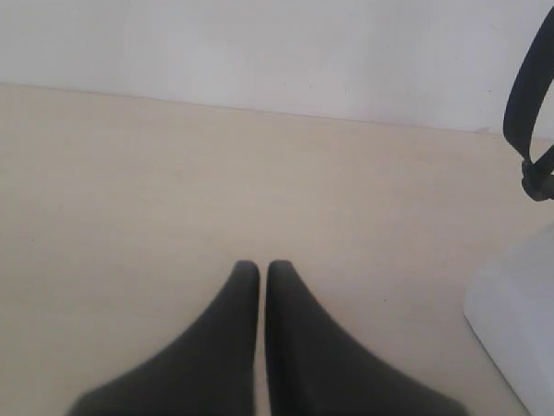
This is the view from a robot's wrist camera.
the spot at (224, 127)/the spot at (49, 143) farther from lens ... spot at (224, 127)
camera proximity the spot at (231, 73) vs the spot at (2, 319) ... spot at (2, 319)
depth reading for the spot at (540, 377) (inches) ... 11.9
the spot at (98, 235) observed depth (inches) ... 16.7
